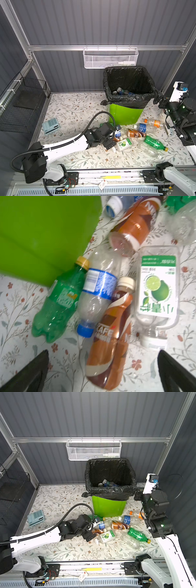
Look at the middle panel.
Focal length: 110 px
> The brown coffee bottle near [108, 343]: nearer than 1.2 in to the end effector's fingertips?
no
